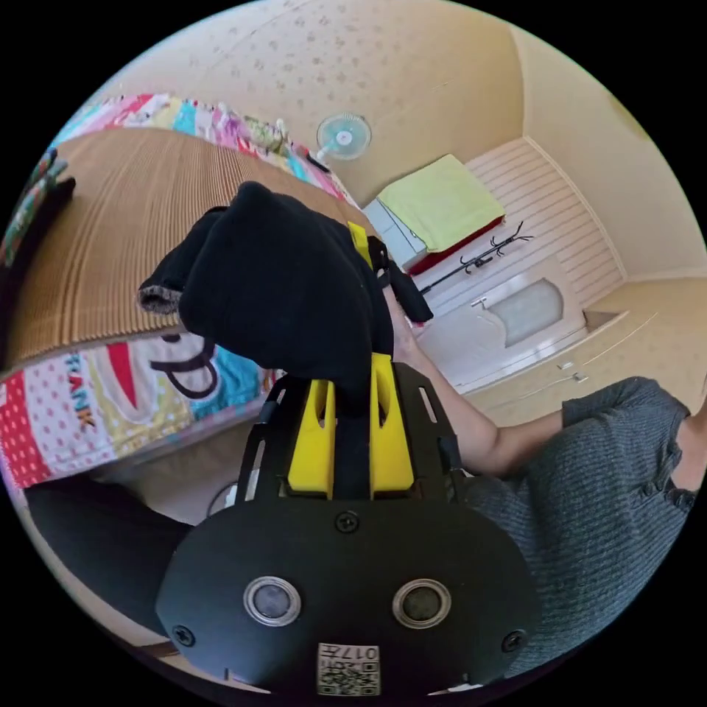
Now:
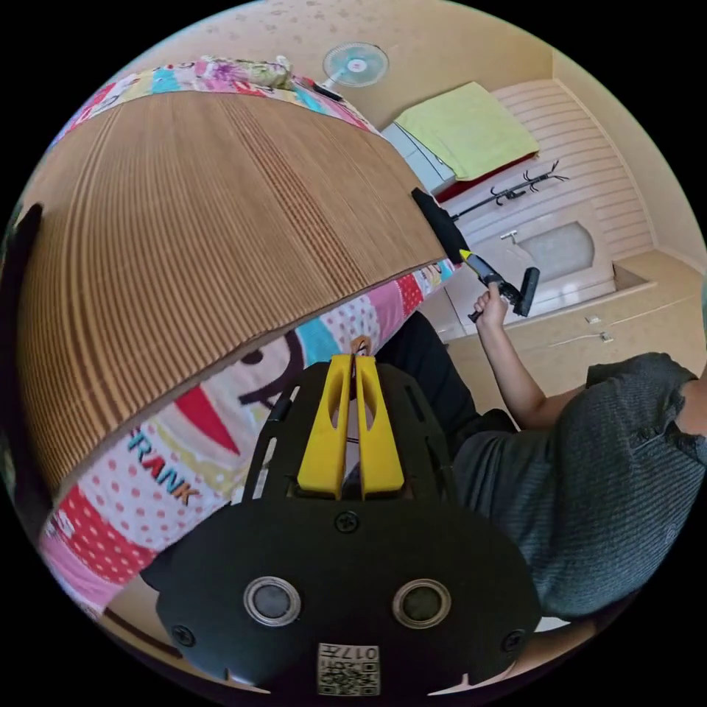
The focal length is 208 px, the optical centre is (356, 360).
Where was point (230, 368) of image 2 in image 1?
[153, 339]
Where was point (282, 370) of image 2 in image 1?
[192, 355]
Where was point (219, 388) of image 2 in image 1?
[139, 349]
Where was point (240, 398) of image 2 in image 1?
[151, 362]
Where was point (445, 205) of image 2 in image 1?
[419, 278]
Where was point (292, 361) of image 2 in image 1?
[203, 351]
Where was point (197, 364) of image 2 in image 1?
[133, 328]
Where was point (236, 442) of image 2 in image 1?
[137, 396]
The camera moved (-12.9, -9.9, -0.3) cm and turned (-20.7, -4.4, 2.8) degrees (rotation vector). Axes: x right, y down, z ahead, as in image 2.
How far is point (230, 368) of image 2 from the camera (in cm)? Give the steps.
In image 1: (153, 339)
Lens distortion: too large to triangulate
Estimated depth ≈ 20.7 cm
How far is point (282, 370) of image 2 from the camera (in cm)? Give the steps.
In image 1: (192, 355)
Lens distortion: too large to triangulate
Estimated depth ≈ 25.0 cm
